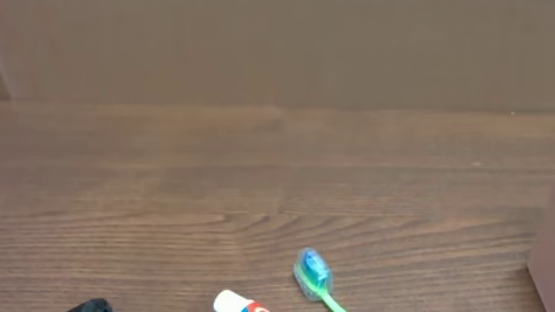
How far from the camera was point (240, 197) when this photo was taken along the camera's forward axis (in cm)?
43.8

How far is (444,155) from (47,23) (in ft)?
1.708

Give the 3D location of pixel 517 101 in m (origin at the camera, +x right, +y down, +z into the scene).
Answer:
(0.333, -0.076, 0.582)

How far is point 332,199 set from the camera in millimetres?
428

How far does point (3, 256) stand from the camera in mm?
382

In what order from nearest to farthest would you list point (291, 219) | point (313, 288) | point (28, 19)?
point (313, 288) → point (291, 219) → point (28, 19)

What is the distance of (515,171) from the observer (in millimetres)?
454

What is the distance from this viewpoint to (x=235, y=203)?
0.429 m

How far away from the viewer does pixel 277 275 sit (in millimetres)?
344

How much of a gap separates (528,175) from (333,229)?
9.03 inches

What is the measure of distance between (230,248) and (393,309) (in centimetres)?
14.2

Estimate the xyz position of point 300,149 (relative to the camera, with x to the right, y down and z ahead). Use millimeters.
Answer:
(28, -7, 516)

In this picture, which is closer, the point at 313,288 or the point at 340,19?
the point at 313,288

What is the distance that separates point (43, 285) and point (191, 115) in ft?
0.991

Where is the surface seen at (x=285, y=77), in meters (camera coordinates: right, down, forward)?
(0.013, -0.105, 0.605)

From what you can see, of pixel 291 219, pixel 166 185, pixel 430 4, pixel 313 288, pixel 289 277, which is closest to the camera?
pixel 313 288

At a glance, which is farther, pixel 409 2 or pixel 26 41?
pixel 26 41

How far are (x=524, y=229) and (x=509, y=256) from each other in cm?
4.6

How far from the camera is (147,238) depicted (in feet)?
1.285

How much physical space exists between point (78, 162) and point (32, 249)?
14.3 cm

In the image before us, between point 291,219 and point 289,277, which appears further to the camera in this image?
point 291,219

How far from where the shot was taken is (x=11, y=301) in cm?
33.8

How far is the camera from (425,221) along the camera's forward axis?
390 millimetres
